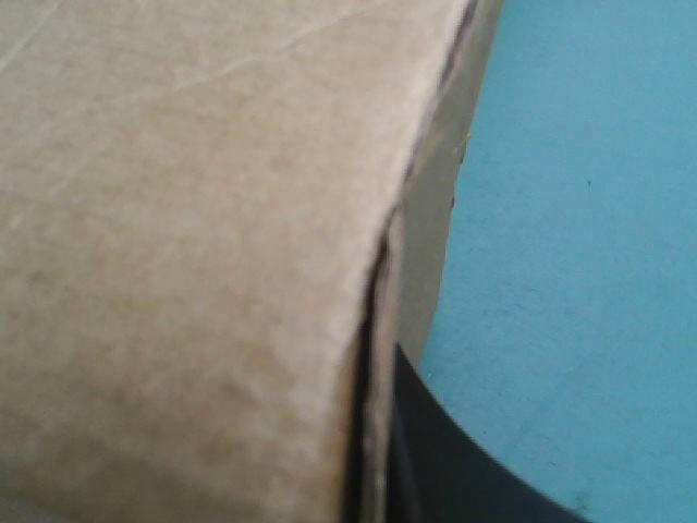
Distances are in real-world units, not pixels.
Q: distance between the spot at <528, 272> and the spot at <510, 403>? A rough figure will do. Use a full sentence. The spot at <528, 272> and the spot at <510, 403> sit about 6 cm from each other.
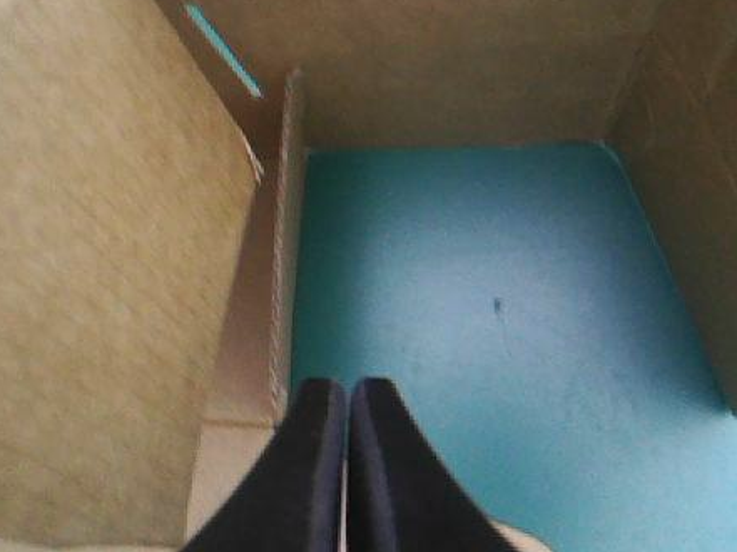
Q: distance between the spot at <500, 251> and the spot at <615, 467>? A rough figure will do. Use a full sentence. The spot at <500, 251> and the spot at <615, 467> sit about 8 cm from each other.
